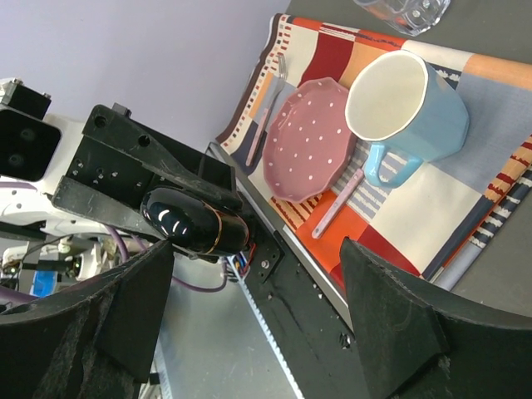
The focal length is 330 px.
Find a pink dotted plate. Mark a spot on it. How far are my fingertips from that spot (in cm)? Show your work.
Where the fingertips would meet: pixel (257, 246), depth ≈ 14.9 cm
Pink dotted plate: pixel (309, 147), depth ≈ 50.4 cm
Ahead = object depth - fingertip depth = 50.4 - 14.9 = 35.5 cm
Right of the fingertips ≈ 7.1 cm
Down from the fingertips ≈ -10.5 cm
Distance = √(ahead² + right² + down²) = √(35.5² + 7.1² + (-10.5)²) = 37.7 cm
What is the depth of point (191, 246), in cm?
14.3
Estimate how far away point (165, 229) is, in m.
0.145
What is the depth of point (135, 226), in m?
0.191
